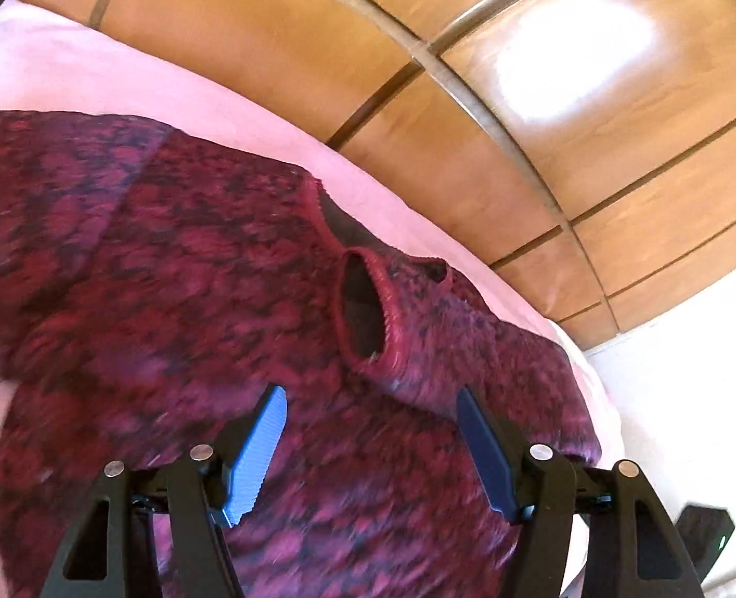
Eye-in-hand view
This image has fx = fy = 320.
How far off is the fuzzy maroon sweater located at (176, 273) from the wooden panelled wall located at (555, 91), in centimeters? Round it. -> 42 centimeters
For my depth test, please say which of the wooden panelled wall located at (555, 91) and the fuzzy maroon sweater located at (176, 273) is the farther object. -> the wooden panelled wall
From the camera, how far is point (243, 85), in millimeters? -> 281 millimeters
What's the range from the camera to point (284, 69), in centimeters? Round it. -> 27 centimeters
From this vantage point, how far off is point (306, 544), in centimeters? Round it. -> 10 centimeters
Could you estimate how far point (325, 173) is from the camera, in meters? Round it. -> 0.31 meters
